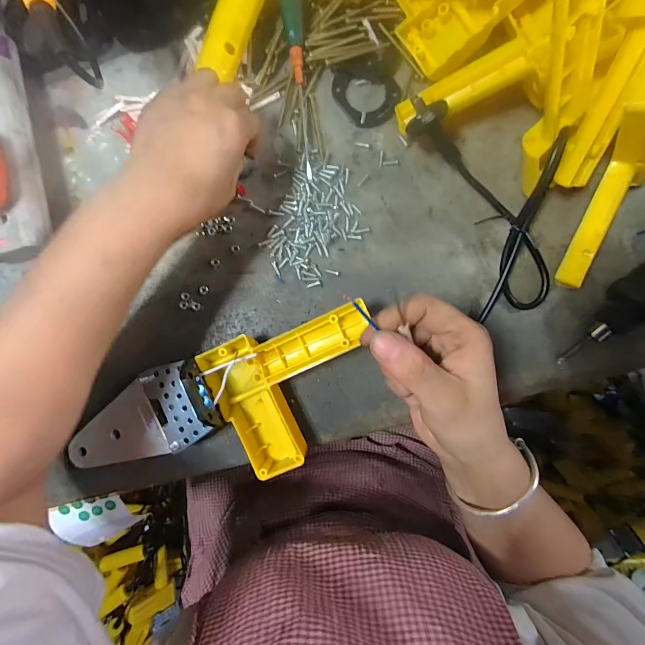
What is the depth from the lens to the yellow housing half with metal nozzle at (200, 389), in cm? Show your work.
Edge pixels: (67, 456), (359, 345)
Real size across the line of sight ≈ 26.7 cm
Apparent size = sqrt((359 - 67)^2 + (456 - 345)^2) = 312 px
Focal length ≈ 350 px
Distance from the camera = focal length * real size / apparent size = 350 * 26.7 / 312 = 30.0 cm
